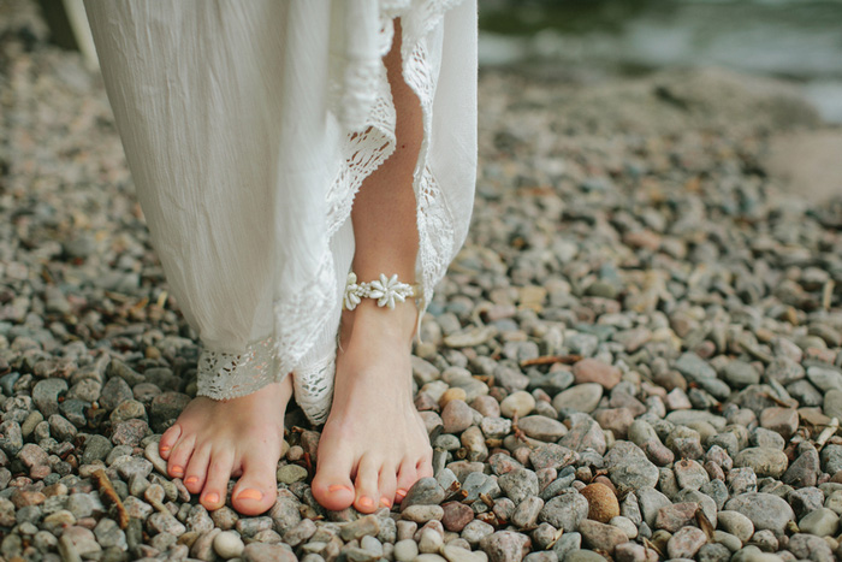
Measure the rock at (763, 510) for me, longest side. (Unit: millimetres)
51mm.

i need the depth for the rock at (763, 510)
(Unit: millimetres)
684mm.

